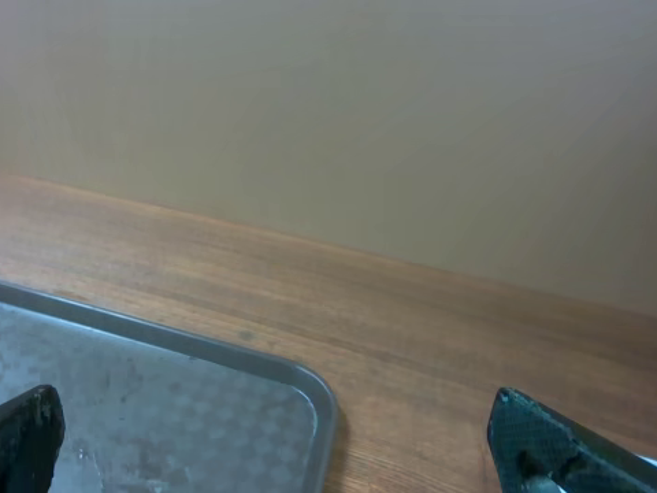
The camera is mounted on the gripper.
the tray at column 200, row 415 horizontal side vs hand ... left
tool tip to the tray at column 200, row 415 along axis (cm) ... 17.5
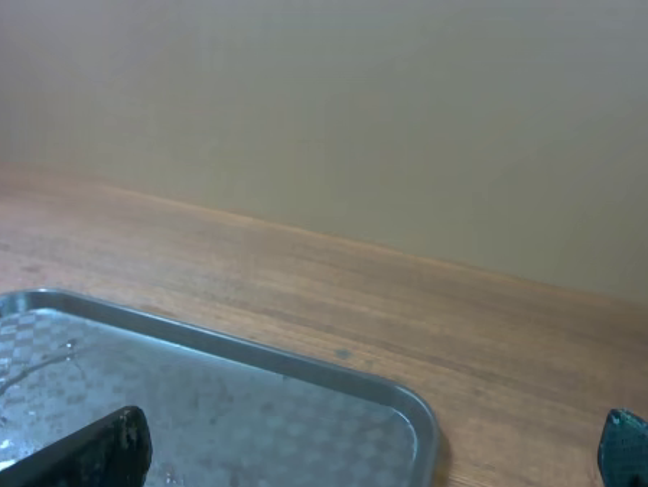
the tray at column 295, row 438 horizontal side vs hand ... left
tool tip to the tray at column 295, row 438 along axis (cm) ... 17.4
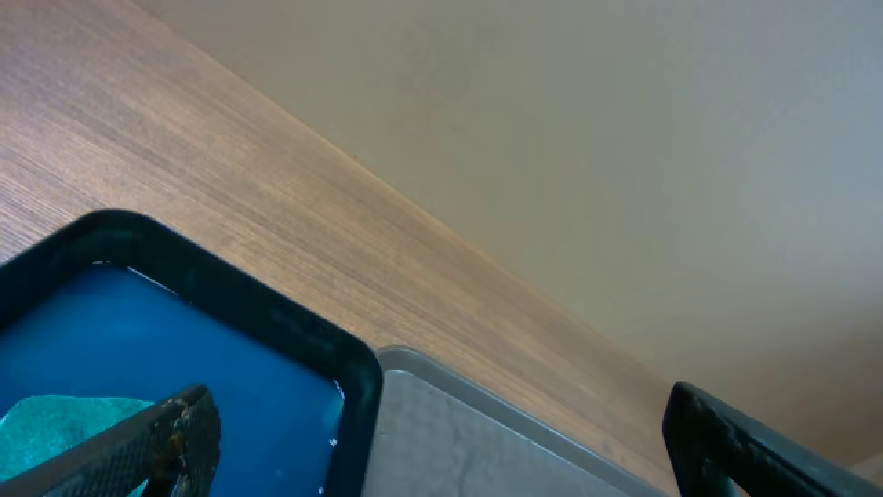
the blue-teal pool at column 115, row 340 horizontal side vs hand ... left
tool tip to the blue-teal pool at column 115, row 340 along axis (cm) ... 11.6
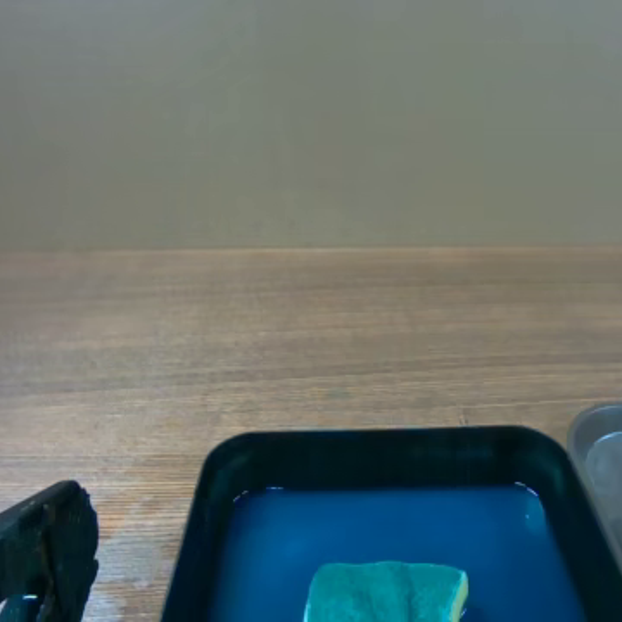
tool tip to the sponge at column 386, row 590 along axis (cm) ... 8.6
